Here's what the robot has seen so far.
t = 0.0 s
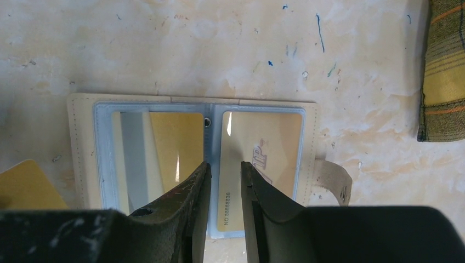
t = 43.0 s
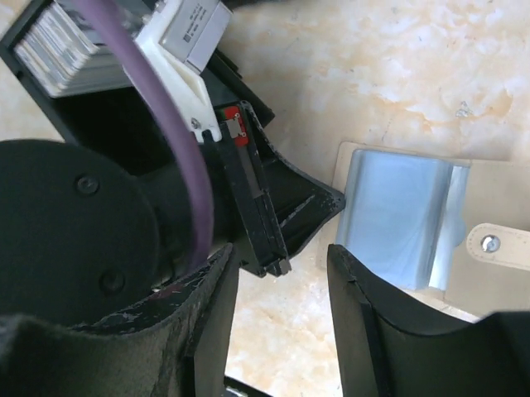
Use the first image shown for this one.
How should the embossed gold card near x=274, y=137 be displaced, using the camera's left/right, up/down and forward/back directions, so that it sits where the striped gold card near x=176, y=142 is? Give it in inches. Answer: left: 2.6 inches, down: 0.1 inches and back: 0.6 inches
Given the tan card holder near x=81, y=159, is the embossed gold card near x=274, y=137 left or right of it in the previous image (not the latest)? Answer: right
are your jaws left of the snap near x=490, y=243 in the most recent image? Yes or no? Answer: yes
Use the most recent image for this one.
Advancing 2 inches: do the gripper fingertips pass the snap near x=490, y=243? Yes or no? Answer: no
